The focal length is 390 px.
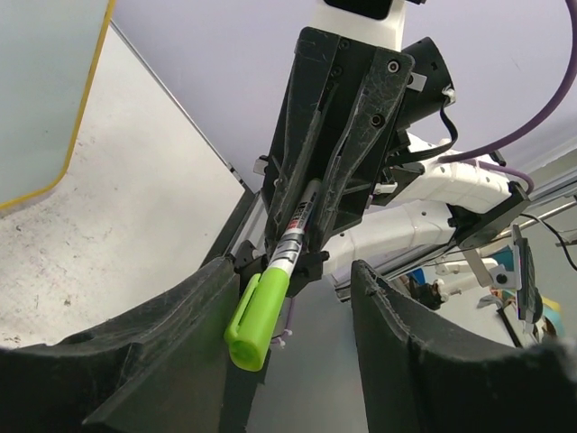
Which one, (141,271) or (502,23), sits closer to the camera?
(141,271)

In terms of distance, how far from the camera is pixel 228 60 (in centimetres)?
73.6

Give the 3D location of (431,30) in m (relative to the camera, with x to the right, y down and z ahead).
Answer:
(0.251, -0.326, 0.672)

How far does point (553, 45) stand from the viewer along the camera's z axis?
65.2 cm

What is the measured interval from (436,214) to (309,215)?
403mm

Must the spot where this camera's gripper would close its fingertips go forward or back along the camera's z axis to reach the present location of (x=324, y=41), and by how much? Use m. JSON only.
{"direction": "forward", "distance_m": 0.065}

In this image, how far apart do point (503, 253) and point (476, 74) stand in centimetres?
38.0

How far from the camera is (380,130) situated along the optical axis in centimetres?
20.8

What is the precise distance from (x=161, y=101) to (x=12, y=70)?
0.413 m

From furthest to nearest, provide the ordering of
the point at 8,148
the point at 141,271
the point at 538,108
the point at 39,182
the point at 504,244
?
the point at 504,244 → the point at 538,108 → the point at 141,271 → the point at 39,182 → the point at 8,148

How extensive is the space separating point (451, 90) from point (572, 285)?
10.115 ft

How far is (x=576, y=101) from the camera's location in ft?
2.325

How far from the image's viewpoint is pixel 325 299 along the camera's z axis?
0.834 metres

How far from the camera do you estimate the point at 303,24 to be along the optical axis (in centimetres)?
68.6

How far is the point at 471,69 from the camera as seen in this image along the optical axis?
690 millimetres

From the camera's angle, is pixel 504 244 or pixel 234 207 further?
pixel 504 244

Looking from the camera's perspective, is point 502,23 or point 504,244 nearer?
point 502,23

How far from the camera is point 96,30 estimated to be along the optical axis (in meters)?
0.327

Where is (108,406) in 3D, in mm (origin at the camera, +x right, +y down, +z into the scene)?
(-26, 28, 58)

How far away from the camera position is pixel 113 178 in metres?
0.502

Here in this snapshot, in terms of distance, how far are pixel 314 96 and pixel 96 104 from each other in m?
0.442

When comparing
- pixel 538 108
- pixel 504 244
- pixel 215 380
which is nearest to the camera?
pixel 215 380

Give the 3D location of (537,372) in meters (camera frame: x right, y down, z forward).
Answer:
(0.021, 0.013, 0.032)

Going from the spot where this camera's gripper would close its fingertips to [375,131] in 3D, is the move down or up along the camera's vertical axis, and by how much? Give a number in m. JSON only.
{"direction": "up", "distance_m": 0.064}

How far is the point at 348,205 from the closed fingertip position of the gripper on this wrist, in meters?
0.099

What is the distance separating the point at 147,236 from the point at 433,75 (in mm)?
380

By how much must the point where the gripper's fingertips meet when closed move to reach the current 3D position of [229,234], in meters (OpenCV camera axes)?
(-0.099, 0.012, 0.508)
